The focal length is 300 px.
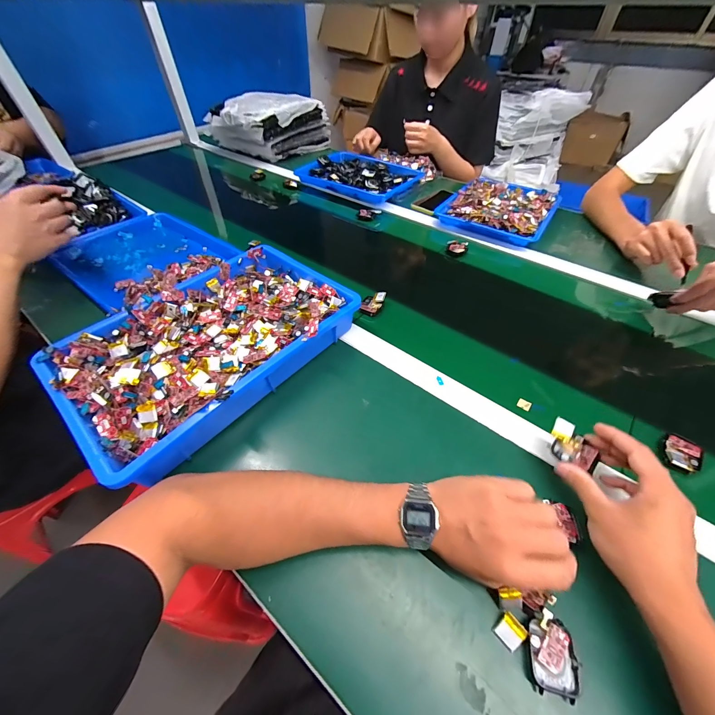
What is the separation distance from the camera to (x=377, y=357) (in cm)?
46.8

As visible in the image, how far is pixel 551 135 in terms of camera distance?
125.3 cm

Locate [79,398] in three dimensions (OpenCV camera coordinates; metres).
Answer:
(-0.315, 0.046, 0.342)

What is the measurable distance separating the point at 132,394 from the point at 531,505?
42.7 cm

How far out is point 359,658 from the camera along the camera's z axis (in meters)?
0.255

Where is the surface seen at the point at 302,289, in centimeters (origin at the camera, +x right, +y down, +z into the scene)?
(-8.6, -10.7, 47.6)

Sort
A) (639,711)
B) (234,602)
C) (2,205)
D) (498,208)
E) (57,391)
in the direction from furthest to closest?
(498,208) > (234,602) > (2,205) > (57,391) > (639,711)

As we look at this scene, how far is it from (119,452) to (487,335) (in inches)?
52.18

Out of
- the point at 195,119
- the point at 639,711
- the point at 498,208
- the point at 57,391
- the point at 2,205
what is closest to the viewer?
the point at 639,711

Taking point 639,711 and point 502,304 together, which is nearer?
point 639,711

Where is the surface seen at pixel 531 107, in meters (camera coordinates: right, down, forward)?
(0.664, -0.955, 1.154)

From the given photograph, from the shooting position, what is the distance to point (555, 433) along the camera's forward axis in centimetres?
33.2

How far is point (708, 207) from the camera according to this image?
0.658 m

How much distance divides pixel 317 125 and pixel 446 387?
1079mm

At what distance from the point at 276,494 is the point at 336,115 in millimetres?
2411

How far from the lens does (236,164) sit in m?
1.052

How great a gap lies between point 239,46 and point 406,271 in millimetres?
1117

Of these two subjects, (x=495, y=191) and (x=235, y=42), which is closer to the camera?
(x=495, y=191)

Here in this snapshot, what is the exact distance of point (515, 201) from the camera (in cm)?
75.9

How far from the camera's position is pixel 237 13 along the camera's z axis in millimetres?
1149

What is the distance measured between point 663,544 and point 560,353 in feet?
3.175

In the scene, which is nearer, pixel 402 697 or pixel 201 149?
pixel 402 697

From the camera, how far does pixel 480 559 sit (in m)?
0.239
